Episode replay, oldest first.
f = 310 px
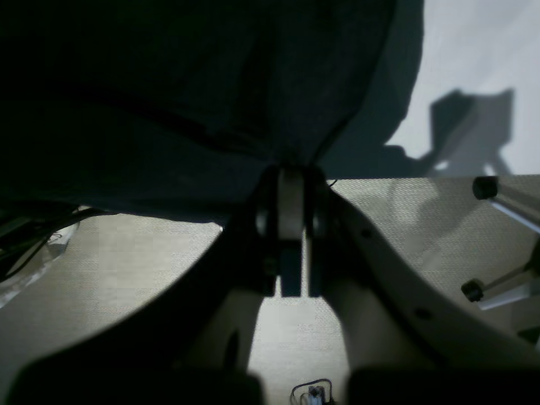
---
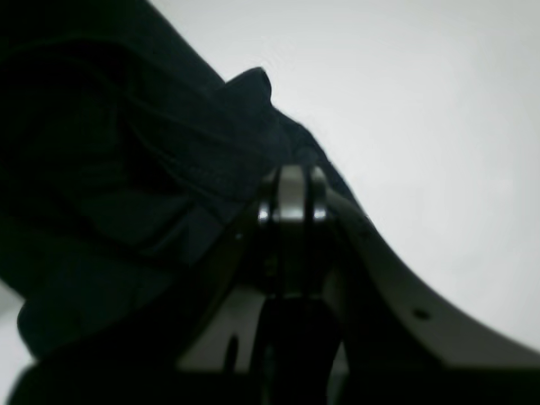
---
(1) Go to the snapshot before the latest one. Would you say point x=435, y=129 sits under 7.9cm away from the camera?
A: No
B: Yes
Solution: A
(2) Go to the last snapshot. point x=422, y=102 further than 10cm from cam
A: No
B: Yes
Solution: B
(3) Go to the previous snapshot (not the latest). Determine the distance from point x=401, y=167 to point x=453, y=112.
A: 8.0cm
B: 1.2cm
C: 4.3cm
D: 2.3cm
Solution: C
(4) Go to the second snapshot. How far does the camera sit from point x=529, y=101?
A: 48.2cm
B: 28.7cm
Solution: B
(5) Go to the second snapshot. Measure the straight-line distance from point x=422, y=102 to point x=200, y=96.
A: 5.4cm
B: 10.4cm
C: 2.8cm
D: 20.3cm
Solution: D
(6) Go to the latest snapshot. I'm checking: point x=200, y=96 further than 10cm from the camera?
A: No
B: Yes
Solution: B
